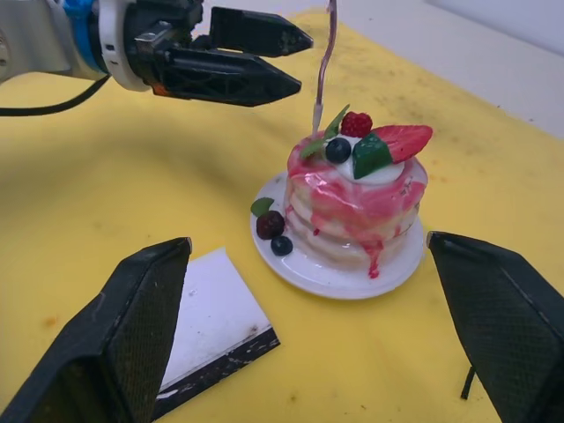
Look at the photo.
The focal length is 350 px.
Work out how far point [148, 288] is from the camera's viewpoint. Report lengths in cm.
Close to 7.3 centimeters.

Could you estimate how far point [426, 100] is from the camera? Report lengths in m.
0.383 meters.

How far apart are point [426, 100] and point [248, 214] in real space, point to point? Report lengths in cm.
Just about 25.9 centimeters.

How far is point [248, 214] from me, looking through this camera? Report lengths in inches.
10.2 inches from the camera.

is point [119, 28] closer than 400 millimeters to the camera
Yes.

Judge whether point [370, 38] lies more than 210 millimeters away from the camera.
Yes.

